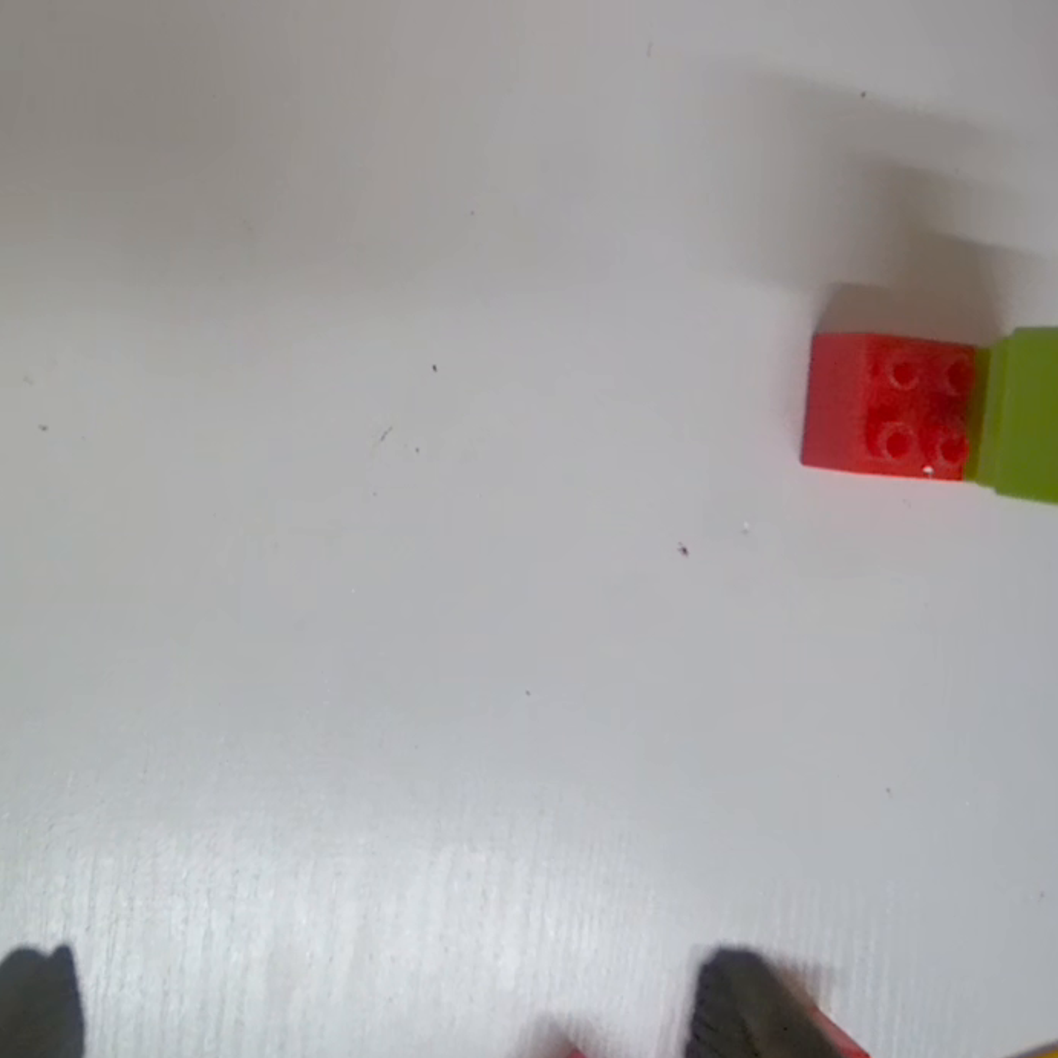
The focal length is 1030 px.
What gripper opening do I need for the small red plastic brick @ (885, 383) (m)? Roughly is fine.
0.04m

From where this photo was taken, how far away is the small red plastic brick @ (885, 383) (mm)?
242mm

